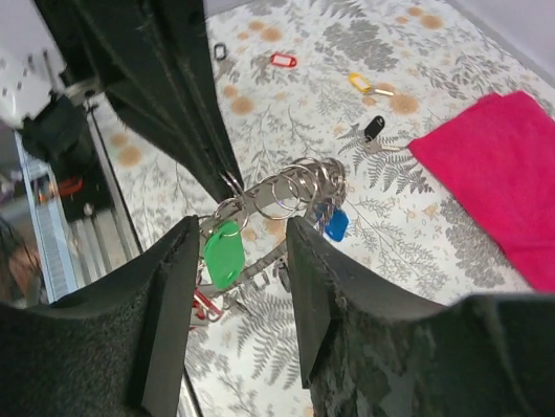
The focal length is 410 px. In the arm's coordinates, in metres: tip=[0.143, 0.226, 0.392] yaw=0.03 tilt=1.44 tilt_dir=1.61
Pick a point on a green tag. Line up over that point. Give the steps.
Green tag: pixel (223, 254)
Where the gripper would land: (274, 366)
Gap right in the picture ≈ -0.014 m
Gap up in the picture ≈ 0.008 m
Picture right, in the arm's axes = (cos(yaw), sin(yaw)) = (cos(0.03), sin(0.03)) = (1.000, 0.030)
Picture up, in the arm's axes = (-sin(yaw), cos(yaw)) = (-0.030, 1.000)
Move = gap right * picture right + gap up * picture up = -0.014 * (1.000, 0.030) + 0.008 * (-0.030, 1.000) = (-0.014, 0.008) m
Target = tip + move = (0.143, 0.226) + (-0.014, 0.008) = (0.129, 0.234) m
Length of the move = sqrt((-0.014)^2 + 0.008^2) = 0.016 m
Already lined up (within 0.02 m)? 0.016 < 0.02, so yes
